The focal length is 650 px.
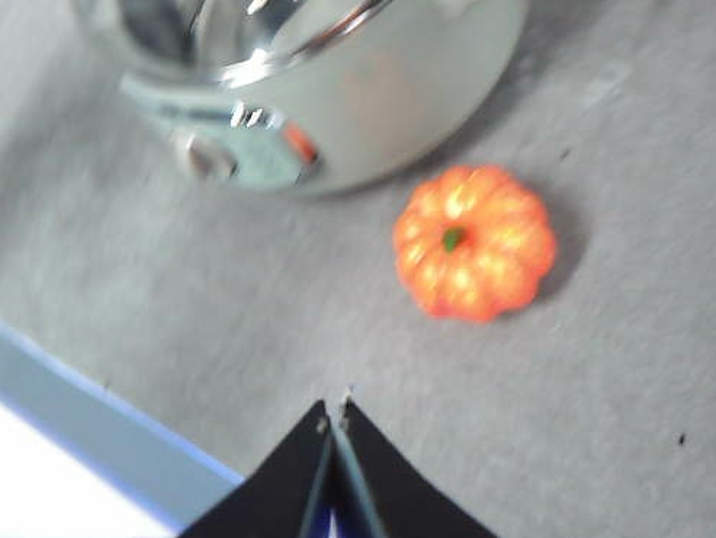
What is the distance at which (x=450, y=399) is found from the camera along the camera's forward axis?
0.359 metres

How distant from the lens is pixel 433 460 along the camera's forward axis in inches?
13.81

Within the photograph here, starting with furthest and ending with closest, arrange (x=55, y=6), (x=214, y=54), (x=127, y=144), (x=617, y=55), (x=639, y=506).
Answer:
(x=55, y=6), (x=127, y=144), (x=214, y=54), (x=617, y=55), (x=639, y=506)

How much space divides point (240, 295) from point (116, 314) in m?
0.100

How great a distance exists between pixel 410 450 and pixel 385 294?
9.3cm

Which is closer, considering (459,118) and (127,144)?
(459,118)

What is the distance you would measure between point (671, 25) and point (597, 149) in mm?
85

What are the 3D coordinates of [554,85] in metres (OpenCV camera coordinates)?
(0.117, -0.110, 0.403)

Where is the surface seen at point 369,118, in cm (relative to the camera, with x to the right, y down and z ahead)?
(0.6, -7.8, 34.3)

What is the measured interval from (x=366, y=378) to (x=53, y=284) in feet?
0.884

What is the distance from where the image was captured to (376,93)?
13.04 inches

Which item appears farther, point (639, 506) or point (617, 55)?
point (617, 55)

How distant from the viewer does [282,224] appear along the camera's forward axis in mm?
439

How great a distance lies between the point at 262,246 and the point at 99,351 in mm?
141

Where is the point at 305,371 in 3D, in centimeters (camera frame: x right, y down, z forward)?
(-3.2, 6.2, 39.5)

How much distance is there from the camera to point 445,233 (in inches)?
13.16

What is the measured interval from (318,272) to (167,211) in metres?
0.138

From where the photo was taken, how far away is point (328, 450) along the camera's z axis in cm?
10.6

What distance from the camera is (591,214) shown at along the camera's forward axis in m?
0.367

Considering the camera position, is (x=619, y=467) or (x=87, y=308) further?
(x=87, y=308)

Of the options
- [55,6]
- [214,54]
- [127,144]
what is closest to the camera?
[214,54]

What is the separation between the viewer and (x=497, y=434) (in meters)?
0.344

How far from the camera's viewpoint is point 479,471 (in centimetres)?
34.1
